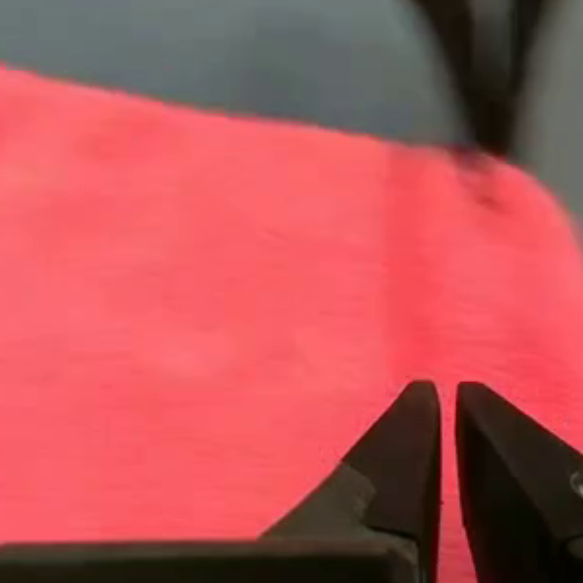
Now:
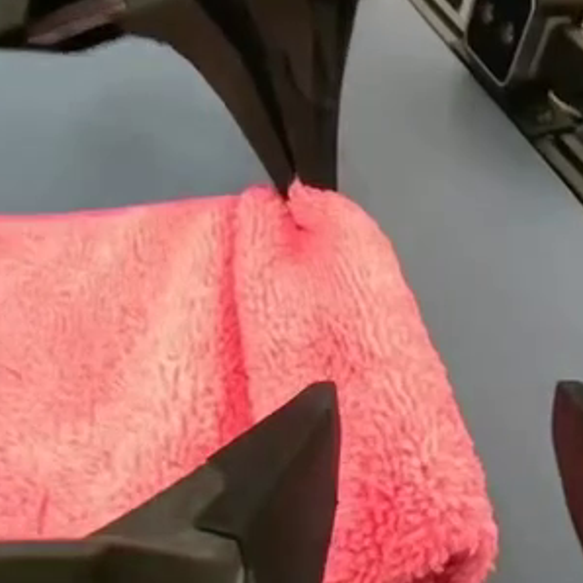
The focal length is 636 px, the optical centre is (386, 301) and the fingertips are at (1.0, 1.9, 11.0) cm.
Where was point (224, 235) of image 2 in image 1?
[402, 190]
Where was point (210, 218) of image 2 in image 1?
[387, 166]
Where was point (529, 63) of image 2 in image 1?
out of view
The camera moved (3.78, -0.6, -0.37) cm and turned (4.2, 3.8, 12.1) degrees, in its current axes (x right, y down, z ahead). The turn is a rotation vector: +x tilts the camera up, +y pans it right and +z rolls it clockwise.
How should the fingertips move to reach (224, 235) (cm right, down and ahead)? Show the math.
Same point in image 1: (402, 190)
Lens distortion: small
Without the rotation = (402, 190) rotated by (-4.2, -3.8, -12.1) degrees = (342, 241)
Disparity in x = 342 - 224 = 118 px
Pixels from centre = 342 - 386 = -44 px
Depth = (focal length · move right - pixels from centre · move ahead) / disparity = (636 · 3.78 - (-44) · (-0.37)) / 118 = (2404.08 - 16.28) / 118 = 2387.8 / 118 = 20.2 cm
Right of the camera = (x - centre x) · depth / focal length = (224 - 386) · 20.2 / 636 = -5.1 cm
Down from the camera = (y - centre y) · depth / focal length = (235 - 301) · 20.2 / 636 = -2.1 cm
From the fingertips = (right, down, depth) - fingertips = (-5.1, -2.1, 20.2) - (1.0, 1.9, 11.0) = (-6.1, -4.0, 9.2) cm
Between the fingers? no
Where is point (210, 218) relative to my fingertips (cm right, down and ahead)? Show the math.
Same point in image 1: (387, 166)
Lens distortion: small
Without the rotation = (387, 166) rotated by (-4.2, -3.8, -12.1) degrees = (322, 221)
Disparity in x = 322 - 210 = 112 px
Pixels from centre = 322 - 386 = -64 px
Depth = (focal length · move right - pixels from centre · move ahead) / disparity = (636 · 3.78 - (-64) · (-0.37)) / 112 = (2404.08 - 23.68) / 112 = 2380.4 / 112 = 21.3 cm
Right of the camera = (x - centre x) · depth / focal length = (210 - 386) · 21.3 / 636 = -5.9 cm
Down from the camera = (y - centre y) · depth / focal length = (218 - 301) · 21.3 / 636 = -2.8 cm
From the fingertips = (right, down, depth) - fingertips = (-5.9, -2.8, 21.3) - (1.0, 1.9, 11.0) = (-6.9, -4.7, 10.3) cm
Between the fingers? no
